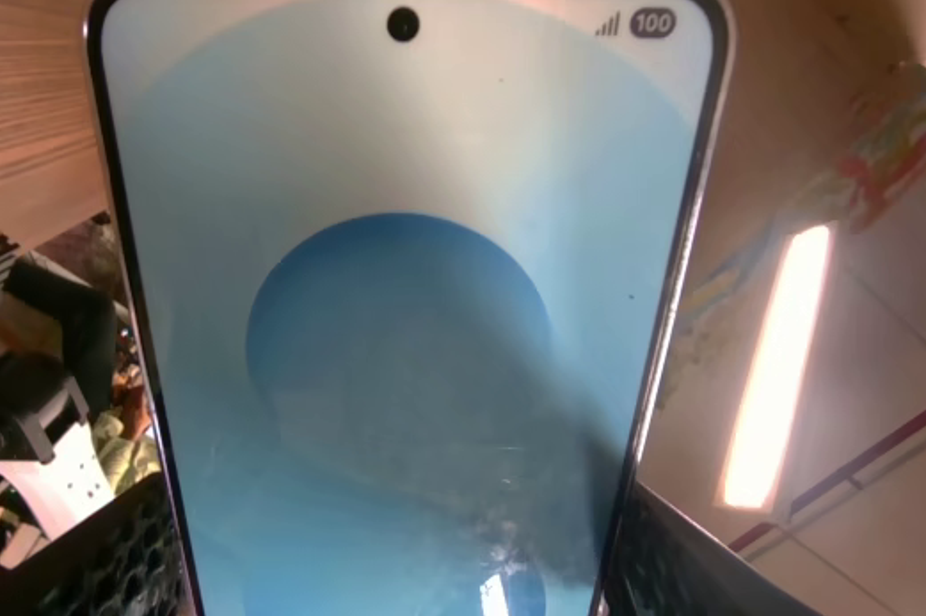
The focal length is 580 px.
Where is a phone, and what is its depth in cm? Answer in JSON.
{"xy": [404, 150], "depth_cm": 6.8}
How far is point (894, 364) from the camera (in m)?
2.180
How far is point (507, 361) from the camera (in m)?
0.079
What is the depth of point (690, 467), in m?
2.318
